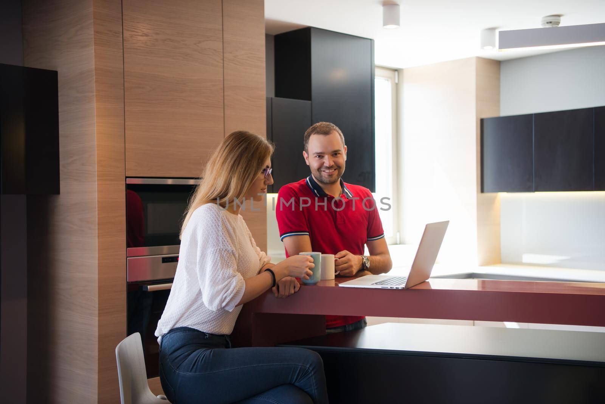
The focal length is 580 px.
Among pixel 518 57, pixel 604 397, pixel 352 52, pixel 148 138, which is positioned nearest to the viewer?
pixel 604 397

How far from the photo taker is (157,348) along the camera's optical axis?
299cm

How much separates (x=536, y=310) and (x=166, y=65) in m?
2.23

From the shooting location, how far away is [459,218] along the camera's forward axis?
548 centimetres

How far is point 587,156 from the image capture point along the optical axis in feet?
15.1

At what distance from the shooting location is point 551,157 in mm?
4820

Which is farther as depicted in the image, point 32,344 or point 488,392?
point 32,344

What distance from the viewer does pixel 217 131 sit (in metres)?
3.27

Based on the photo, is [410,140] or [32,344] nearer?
[32,344]

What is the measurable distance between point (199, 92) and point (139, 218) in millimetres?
768

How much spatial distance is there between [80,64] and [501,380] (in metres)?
2.35

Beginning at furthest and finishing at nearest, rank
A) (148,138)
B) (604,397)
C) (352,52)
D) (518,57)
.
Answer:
(518,57) → (352,52) → (148,138) → (604,397)

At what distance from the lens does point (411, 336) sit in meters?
1.97

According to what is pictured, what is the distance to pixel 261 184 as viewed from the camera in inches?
72.2

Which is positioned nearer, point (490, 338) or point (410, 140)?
point (490, 338)

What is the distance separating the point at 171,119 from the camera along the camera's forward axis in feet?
10.1

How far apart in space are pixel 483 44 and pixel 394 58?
3.42 ft

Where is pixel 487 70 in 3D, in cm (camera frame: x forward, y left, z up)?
(539, -172, 122)

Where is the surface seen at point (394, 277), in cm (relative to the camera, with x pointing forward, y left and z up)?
(191, -30, -25)

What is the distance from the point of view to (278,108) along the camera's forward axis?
157 inches

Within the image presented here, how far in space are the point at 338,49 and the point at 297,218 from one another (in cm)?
254

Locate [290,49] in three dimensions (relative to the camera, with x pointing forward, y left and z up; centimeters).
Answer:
(442, 9, 117)

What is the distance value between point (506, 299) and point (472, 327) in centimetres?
52
